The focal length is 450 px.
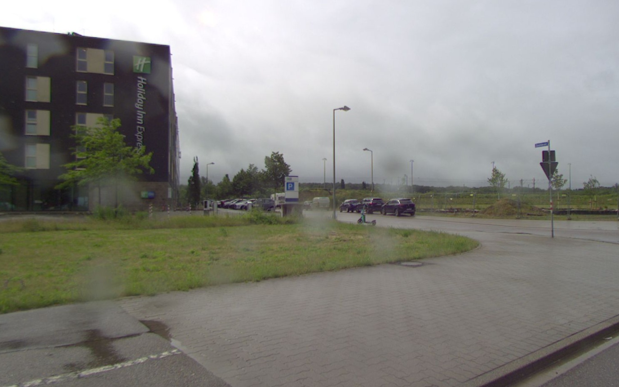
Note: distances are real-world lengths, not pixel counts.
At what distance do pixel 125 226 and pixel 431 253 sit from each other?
15.2 m

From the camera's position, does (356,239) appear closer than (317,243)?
No

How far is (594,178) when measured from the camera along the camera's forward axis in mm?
68380

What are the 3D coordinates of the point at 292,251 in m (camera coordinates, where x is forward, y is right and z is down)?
(11.73, -0.43, 1.48)

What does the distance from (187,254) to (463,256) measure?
22.0 ft

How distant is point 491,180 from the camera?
6277 cm

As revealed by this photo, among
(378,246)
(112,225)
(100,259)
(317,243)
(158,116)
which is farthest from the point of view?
(158,116)

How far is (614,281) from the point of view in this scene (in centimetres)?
741

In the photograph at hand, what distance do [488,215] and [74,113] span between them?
38.4 m

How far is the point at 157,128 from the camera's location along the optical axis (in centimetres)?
4509

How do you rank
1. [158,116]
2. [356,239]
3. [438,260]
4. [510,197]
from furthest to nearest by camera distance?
[158,116] → [510,197] → [356,239] → [438,260]

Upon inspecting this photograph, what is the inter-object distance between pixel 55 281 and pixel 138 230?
38.6 feet

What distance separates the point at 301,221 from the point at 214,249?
14874mm

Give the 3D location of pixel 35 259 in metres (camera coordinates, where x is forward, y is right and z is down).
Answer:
(10.45, -6.22, 1.45)

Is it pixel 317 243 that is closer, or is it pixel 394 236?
pixel 317 243

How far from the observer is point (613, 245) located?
13.9 meters

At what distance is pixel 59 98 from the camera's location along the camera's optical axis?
42.8 metres

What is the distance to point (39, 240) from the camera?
14.5 meters

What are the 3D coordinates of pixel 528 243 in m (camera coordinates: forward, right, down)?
(14.06, 7.05, 1.54)

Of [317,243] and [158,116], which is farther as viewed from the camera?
[158,116]

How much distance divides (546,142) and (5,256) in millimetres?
18664

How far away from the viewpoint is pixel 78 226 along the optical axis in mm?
19513

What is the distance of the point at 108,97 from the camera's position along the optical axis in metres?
47.2
